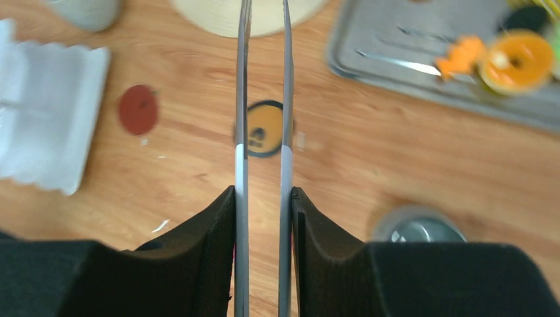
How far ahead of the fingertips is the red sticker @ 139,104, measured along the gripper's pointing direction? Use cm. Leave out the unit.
28.4
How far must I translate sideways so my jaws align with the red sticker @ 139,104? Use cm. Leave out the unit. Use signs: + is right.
-22.2
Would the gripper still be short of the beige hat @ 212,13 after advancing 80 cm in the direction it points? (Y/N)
N.
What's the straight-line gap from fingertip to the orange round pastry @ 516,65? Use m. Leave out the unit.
0.351
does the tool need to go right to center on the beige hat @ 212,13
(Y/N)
N.
